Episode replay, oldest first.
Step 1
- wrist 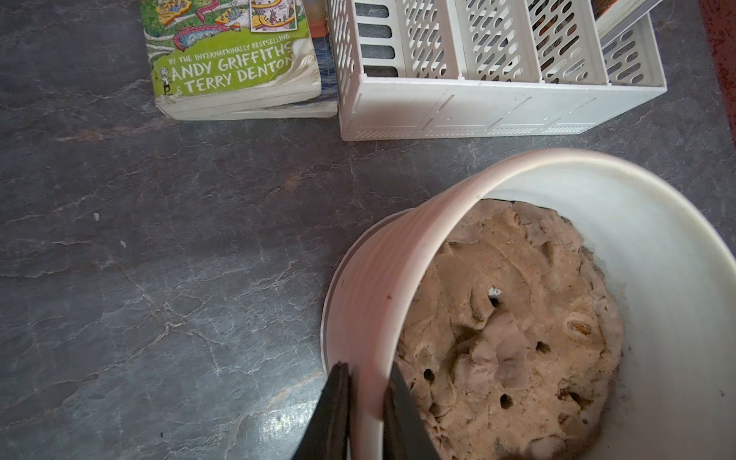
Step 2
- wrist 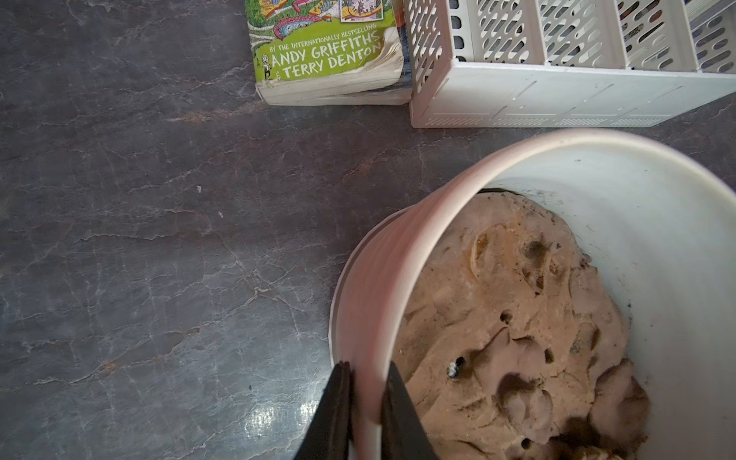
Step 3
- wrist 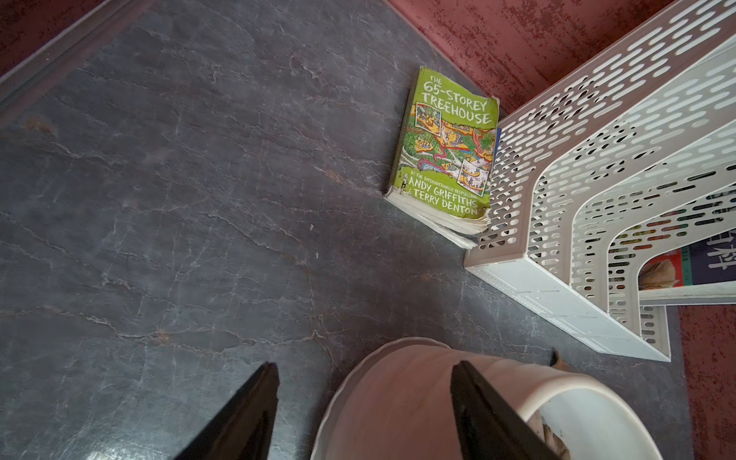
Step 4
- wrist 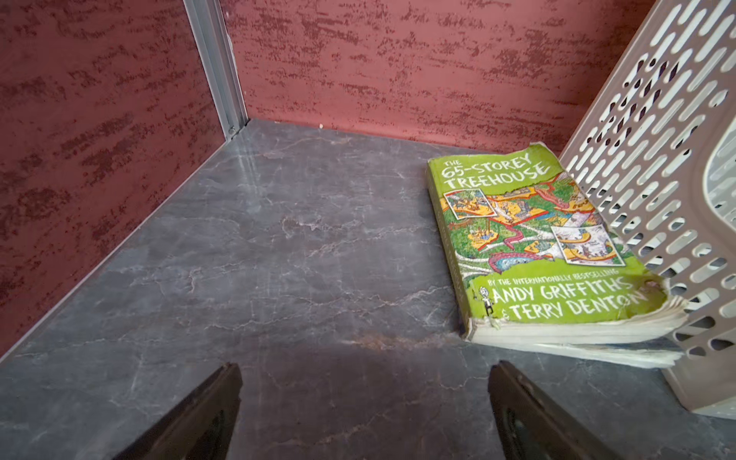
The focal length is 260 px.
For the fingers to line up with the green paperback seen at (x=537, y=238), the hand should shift 14.3 centimeters right.
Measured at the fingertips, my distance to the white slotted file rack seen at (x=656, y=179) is 28.1 centimeters.
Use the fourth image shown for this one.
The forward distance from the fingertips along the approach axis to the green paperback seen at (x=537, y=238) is 12.5 centimeters.
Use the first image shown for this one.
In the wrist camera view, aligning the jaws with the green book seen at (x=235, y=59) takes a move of 10.6 centimeters left and 10.8 centimeters up.
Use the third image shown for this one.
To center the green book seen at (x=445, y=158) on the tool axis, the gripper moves 10.4 centimeters right and 1.3 centimeters up.
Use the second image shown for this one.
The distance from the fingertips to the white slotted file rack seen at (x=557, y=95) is 28.7 centimeters.
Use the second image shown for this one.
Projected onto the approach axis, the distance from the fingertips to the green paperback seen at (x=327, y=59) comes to 20.2 centimeters.
